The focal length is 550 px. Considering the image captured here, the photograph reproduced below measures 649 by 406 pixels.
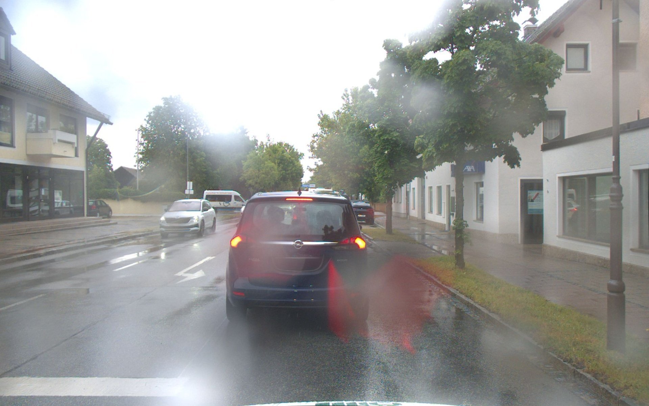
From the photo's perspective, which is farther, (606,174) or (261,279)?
(606,174)

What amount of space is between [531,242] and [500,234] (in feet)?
3.72

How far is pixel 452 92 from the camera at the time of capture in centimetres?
1017

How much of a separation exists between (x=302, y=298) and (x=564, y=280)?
6.59m

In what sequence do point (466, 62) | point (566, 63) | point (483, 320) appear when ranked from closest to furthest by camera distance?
1. point (483, 320)
2. point (466, 62)
3. point (566, 63)

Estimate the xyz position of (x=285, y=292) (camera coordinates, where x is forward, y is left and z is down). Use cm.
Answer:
(616, 51, 99)

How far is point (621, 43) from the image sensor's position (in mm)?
5290

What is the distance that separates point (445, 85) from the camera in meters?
10.4

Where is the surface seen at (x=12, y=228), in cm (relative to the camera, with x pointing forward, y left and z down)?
(2339, 1360, 118)

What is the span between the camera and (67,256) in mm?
15934

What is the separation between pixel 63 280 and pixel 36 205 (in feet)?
84.1

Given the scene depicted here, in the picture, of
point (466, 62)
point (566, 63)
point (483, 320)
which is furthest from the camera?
point (566, 63)

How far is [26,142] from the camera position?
26.7m

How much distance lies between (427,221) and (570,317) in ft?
96.6

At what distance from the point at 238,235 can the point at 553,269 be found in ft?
27.7

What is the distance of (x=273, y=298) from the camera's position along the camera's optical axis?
6.16 m

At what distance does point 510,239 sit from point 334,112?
35.4 meters

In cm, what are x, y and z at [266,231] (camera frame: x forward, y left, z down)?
(629, 73, 35)

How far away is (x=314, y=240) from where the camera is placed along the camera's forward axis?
6.24 metres

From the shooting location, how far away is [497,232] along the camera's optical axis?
812 inches

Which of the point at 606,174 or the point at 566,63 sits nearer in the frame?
the point at 566,63

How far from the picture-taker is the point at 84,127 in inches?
1301

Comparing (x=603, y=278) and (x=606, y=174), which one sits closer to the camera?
(x=603, y=278)
